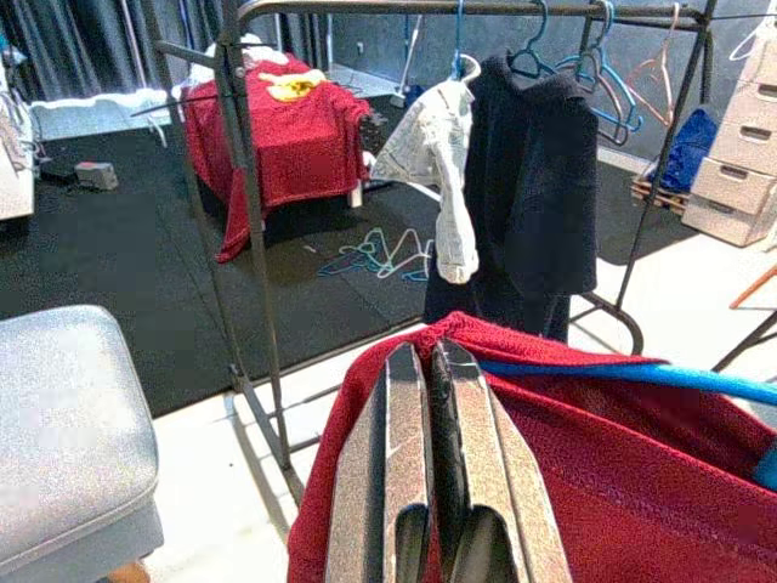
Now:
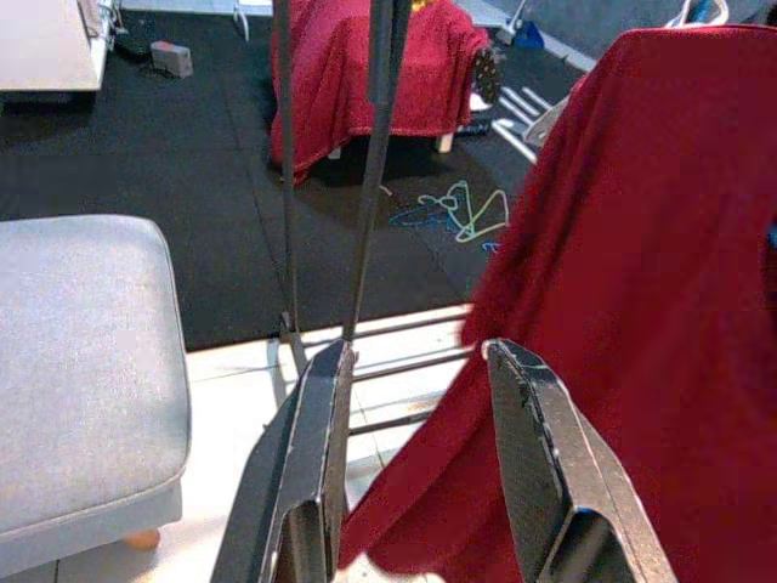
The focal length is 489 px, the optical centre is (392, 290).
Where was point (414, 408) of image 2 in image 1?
hidden
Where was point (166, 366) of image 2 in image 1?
[130, 408]
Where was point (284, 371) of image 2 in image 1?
[242, 416]
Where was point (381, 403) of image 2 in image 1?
hidden
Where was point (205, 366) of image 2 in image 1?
[169, 426]
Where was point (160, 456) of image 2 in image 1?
[135, 473]
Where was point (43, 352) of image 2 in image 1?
[22, 418]
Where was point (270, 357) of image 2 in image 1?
[227, 408]
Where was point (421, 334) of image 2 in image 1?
hidden
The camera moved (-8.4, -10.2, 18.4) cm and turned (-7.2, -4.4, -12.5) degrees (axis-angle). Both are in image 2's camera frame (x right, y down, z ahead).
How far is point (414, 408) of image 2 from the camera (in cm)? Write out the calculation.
Same point in image 1: hidden, so can't triangulate
Depth ≈ 107.8 cm
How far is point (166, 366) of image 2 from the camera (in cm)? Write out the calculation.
Same point in image 1: (130, 408)
Lens distortion: small
Corrected for the turn = (130, 408) rotated by (7.2, 4.4, 12.5) degrees = (168, 290)
Parallax in y = 290 - 366 = -76 px
Pixels from centre = 290 - 290 = 0 px
Depth = (focal length * move down - pixels from centre * move ahead) / parallax = (489 * (-10.2) - 0 * 18.4) / (-76) = (-4987.8 - 0) / (-76) = -4987.8 / (-76) = 65.6 cm
